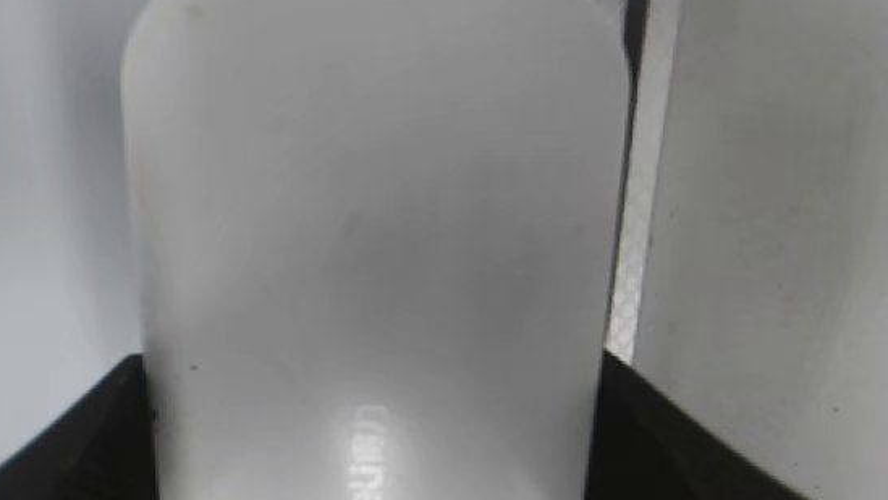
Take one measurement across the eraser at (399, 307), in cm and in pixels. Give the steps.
Physical span: about 6.0 cm
Edge pixels: (144, 307), (604, 307)
Apparent span = 604 - 144 = 460 px
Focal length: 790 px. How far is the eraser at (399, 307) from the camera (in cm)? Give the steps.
Depth = focal length * physical span / apparent span = 790 * 6.0 / 460 = 10.3 cm
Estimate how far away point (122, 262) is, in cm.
13.6
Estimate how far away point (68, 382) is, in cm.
14.6
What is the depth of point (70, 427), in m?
0.093
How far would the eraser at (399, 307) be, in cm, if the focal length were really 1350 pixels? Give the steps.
Depth = focal length * physical span / apparent span = 1350 * 6.0 / 460 = 17.6 cm
